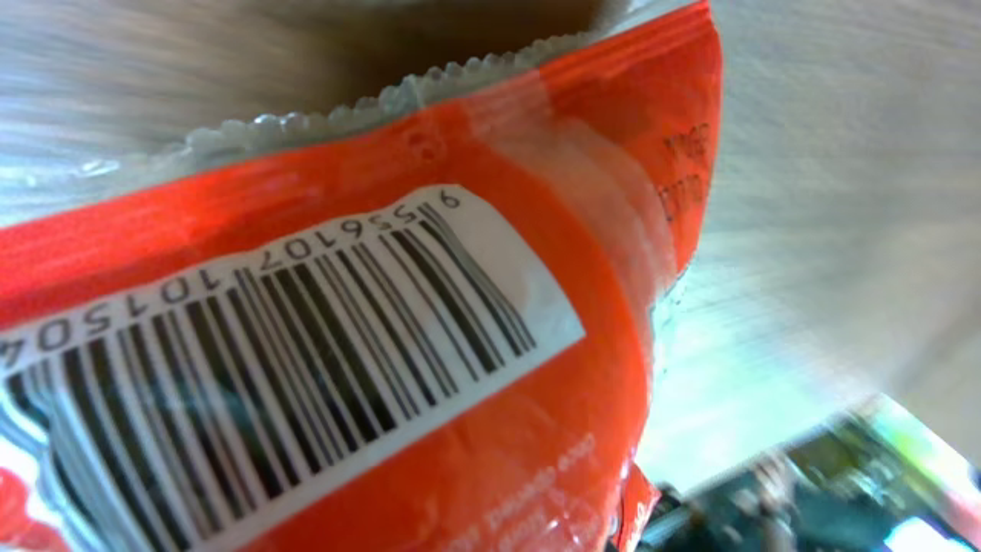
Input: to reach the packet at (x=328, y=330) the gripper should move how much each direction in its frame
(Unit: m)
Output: Left: 0.017 meters; up: 0.043 meters; back: 0.025 meters
